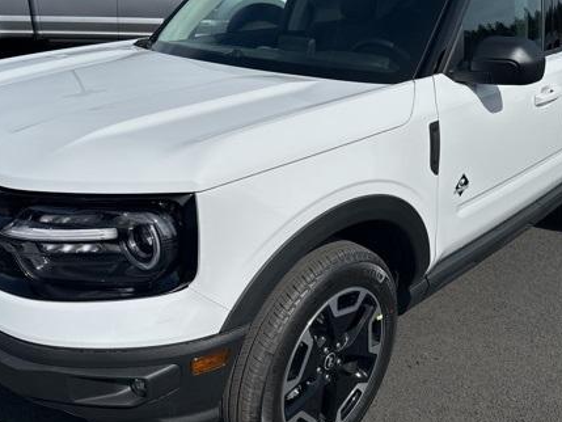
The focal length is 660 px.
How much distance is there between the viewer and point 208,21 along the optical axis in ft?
10.9

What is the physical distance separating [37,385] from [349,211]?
1.04 m

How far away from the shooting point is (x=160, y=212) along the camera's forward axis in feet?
5.62

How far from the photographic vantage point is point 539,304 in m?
3.52

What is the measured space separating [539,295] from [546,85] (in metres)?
1.17

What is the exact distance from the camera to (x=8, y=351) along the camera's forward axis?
1769 mm

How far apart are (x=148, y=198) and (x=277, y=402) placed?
0.80 meters

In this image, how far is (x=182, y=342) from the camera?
176 centimetres

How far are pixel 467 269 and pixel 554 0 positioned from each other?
149cm

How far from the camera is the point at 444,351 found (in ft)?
10.1

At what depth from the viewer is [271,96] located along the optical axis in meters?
2.26

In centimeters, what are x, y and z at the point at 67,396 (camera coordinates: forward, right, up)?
(177, -58, -50)

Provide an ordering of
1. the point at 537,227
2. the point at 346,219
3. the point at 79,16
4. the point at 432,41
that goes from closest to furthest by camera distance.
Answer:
the point at 346,219 < the point at 432,41 < the point at 537,227 < the point at 79,16

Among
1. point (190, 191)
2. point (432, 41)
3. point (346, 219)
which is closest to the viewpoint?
point (190, 191)

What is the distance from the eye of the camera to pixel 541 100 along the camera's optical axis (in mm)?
3090

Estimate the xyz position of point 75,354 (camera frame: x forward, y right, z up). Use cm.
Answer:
(171, -54, -37)

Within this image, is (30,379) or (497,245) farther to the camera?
(497,245)

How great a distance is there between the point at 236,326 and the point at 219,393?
0.72 feet

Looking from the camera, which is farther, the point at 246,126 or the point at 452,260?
the point at 452,260

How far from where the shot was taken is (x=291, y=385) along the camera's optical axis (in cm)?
215

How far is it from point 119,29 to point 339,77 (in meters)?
6.98

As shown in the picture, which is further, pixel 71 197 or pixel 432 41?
pixel 432 41

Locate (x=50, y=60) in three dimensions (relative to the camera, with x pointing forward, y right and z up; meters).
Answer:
(3.05, -1.09, 0.71)
